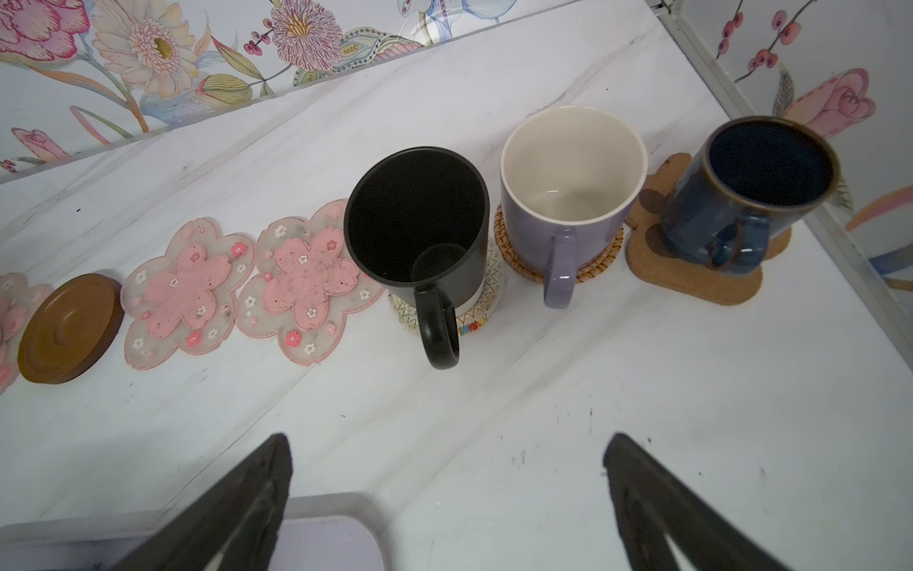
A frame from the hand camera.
The left-right offset of the small dark navy mug at pixel column 762, row 173 with respect to the end effector is 21 centimeters to the right.
On the wrist cam picture, the small dark navy mug at pixel column 762, row 173 is away from where the fingers aim, vertically, by 5 centimeters up.
Getting the fingertips onto the lavender mug at pixel column 575, row 155 requires moving 10 centimeters to the right, 5 centimeters up and 19 centimeters forward.
Straight-line range from the fingertips to the brown paw-shaped coaster at pixel column 654, row 264: 23 centimeters.
From the viewpoint of this photo, the small dark navy mug at pixel column 762, row 173 is 21 centimeters away.
